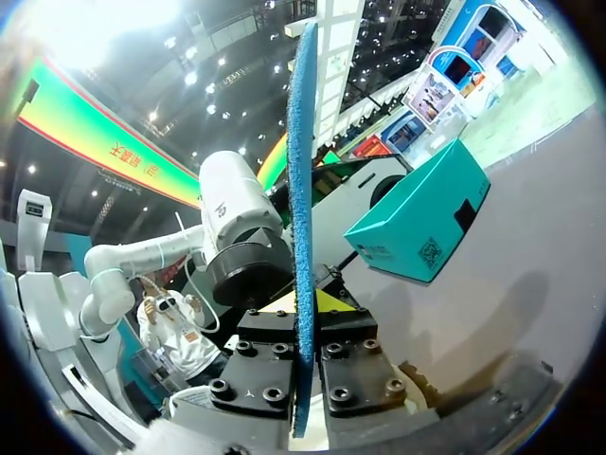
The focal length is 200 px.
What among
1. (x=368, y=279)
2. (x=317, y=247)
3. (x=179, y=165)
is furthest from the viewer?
(x=179, y=165)

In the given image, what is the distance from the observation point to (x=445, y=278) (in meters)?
0.263

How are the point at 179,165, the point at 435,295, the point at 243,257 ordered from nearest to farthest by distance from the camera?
the point at 243,257 < the point at 435,295 < the point at 179,165

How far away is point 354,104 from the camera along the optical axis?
710.9cm

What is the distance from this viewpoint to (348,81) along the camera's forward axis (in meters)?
6.707

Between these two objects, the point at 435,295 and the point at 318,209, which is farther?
the point at 318,209

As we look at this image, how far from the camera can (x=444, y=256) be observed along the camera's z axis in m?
0.296

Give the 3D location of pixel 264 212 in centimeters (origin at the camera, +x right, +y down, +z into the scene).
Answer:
(-5.2, -0.7, 24.3)

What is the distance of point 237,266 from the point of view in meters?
0.149

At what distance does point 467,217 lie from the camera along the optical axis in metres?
0.307

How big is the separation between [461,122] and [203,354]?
7258 millimetres

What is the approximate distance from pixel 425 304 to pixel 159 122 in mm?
6385

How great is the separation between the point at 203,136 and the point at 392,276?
256.08 inches

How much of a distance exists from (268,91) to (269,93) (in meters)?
0.090

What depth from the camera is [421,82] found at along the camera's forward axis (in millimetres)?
4866

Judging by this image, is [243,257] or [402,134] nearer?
[243,257]

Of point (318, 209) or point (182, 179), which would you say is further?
point (182, 179)

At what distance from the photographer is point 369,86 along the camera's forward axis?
21.970ft

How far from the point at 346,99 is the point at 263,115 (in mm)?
3421

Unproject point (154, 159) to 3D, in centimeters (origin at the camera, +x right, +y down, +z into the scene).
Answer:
(-436.5, -168.1, 435.7)

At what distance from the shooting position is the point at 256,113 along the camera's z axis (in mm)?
5950

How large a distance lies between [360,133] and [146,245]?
26.780 ft

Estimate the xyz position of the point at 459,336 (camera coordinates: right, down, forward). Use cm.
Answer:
(17.1, 13.2, 14.7)
